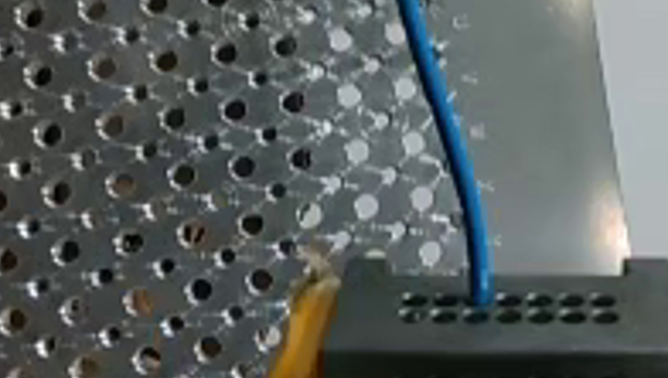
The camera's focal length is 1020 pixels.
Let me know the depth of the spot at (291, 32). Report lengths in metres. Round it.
It's roughly 0.36m from the lens.
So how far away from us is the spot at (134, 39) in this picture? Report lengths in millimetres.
The camera is 364mm from the spot at (134, 39).
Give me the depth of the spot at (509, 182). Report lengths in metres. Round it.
About 0.36m.
